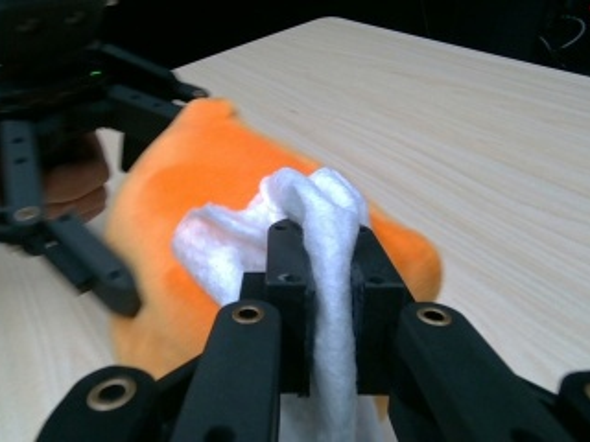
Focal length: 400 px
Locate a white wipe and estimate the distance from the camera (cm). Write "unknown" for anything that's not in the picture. (319, 240), 9 centimeters
